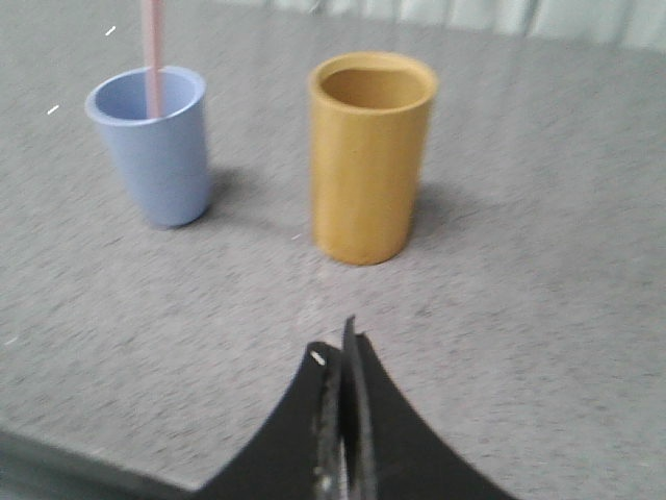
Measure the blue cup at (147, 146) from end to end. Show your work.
Actual span ~ 12.0 cm
Edges: (143, 69), (153, 224)
Span in pixels = sqrt((153 - 143)**2 + (224 - 69)**2) = 155 px
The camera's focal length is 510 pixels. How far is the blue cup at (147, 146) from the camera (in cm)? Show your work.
Depth = focal length * actual span / span in pixels = 510 * 12.0 / 155 = 39.5 cm
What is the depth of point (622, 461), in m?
0.286
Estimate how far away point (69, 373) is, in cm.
32.8
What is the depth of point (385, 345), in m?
0.341
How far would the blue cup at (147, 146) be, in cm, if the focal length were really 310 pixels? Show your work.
Depth = focal length * actual span / span in pixels = 310 * 12.0 / 155 = 24.0 cm
